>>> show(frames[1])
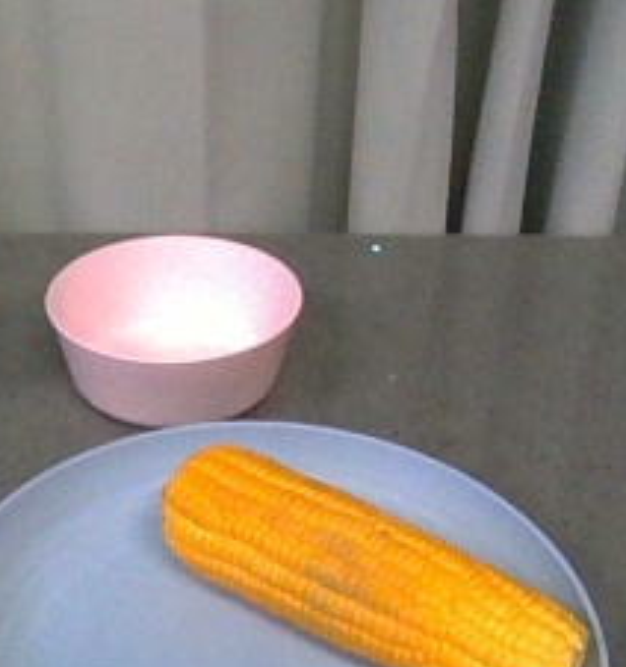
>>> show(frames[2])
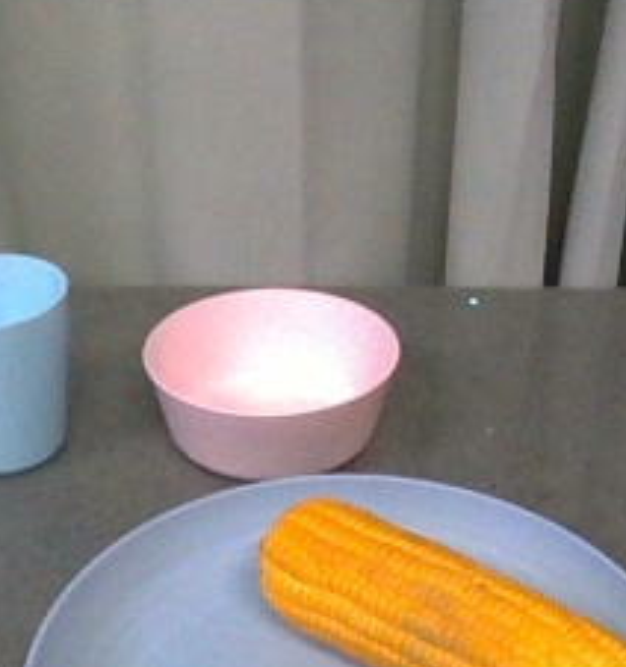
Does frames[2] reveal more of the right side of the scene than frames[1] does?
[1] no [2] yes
[1] no
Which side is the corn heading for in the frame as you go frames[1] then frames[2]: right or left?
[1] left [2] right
[2] right
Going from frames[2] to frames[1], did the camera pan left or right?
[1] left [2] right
[2] right
